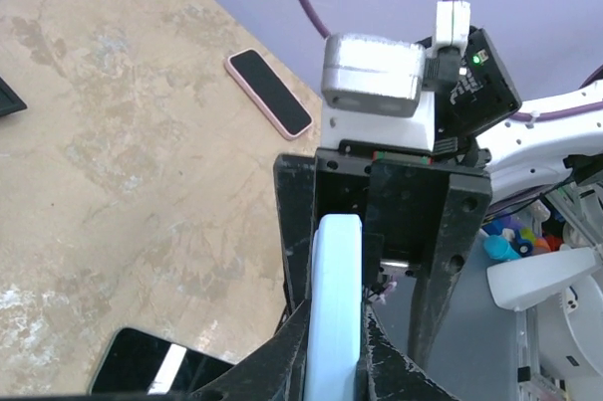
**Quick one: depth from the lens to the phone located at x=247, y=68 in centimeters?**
~65.1 centimeters

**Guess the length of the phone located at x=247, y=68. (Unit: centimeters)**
~15.4 centimeters

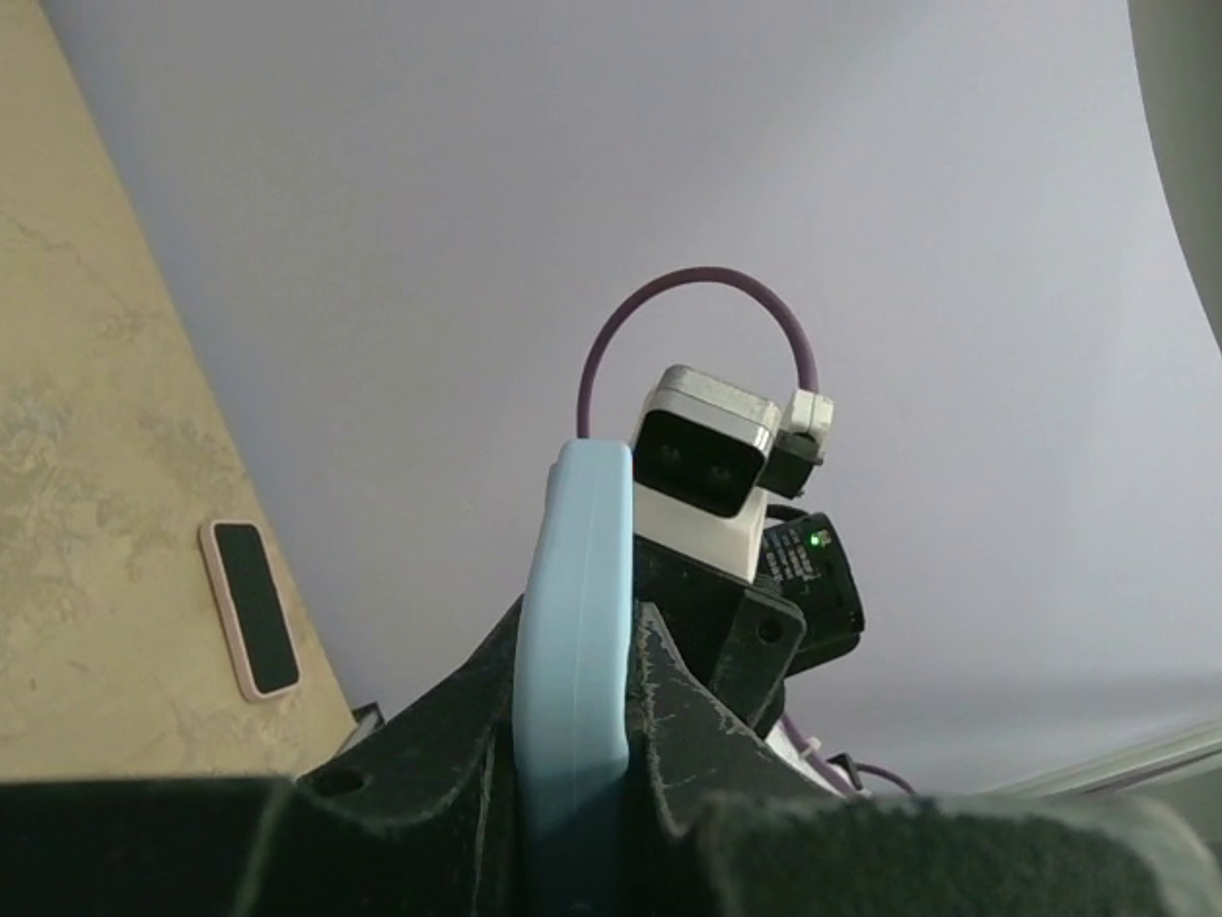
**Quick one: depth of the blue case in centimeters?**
~9.5 centimeters

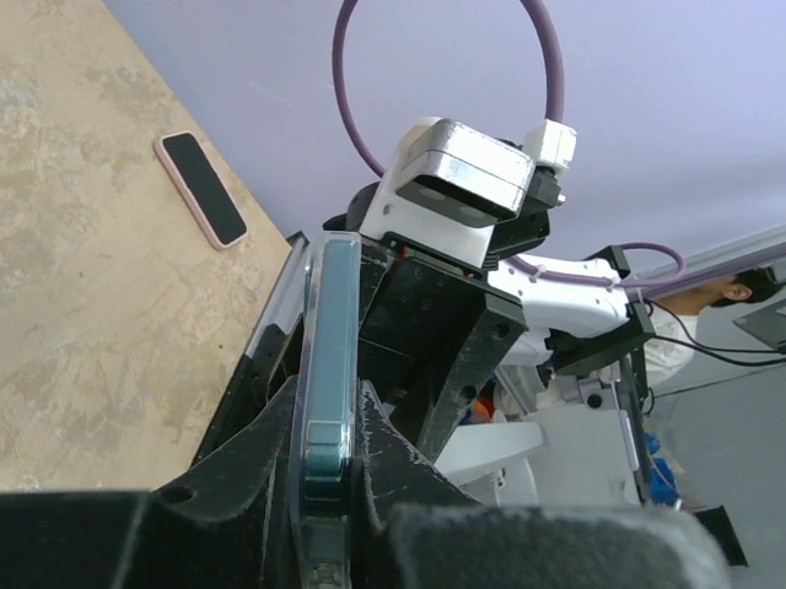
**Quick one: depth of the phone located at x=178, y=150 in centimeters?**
~64.5 centimeters

